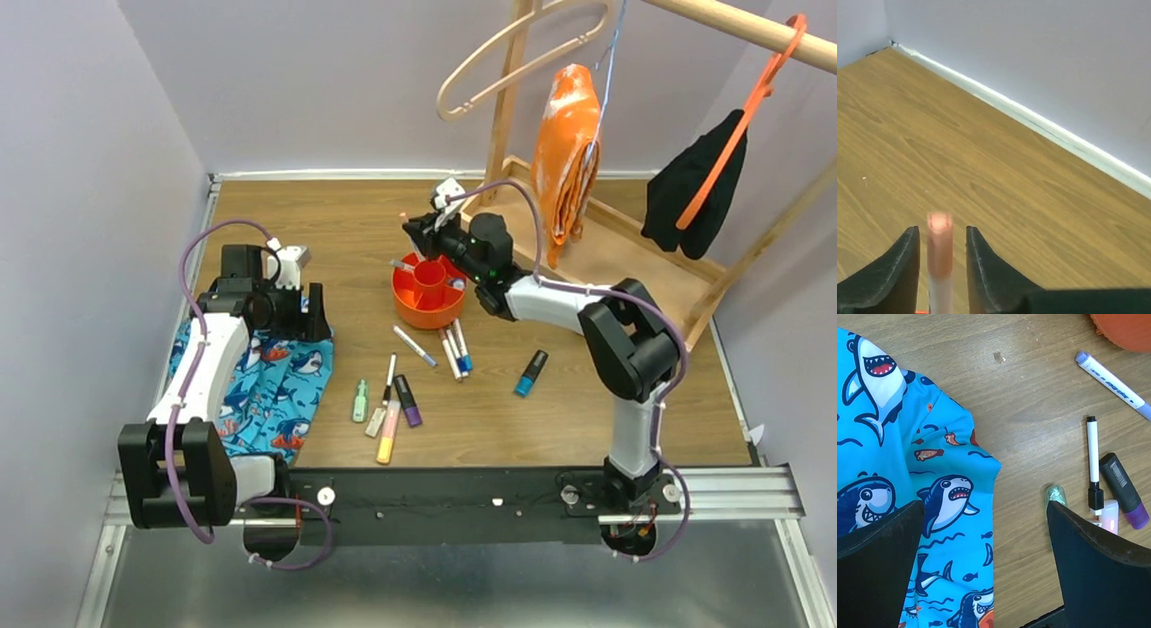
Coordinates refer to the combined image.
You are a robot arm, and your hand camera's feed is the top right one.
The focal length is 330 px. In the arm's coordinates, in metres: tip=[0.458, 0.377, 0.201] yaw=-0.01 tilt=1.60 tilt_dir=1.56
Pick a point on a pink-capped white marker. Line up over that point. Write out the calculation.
Pink-capped white marker: pixel (938, 277)
Going straight down, the gripper lands at: (942, 235)
Gap right in the image: about -0.002 m
Gap up in the image: about -0.012 m
Image right, in the arm's axes = (cos(yaw), sin(yaw)) = (cos(-0.01), sin(-0.01)) = (1.000, -0.010)
Image up, in the arm's axes = (-sin(yaw), cos(yaw)) = (0.010, 1.000)
Move = gap right * image right + gap up * image up = -0.002 * (1.000, -0.010) + (-0.012) * (0.010, 1.000) = (-0.002, -0.012) m
Target = tip + move = (0.458, 0.377) + (-0.002, -0.012) = (0.456, 0.365) m
Length of the move = sqrt((-0.002)^2 + (-0.012)^2) = 0.012 m
Lined up before the move (within 0.02 m)? 0.012 < 0.02, so yes
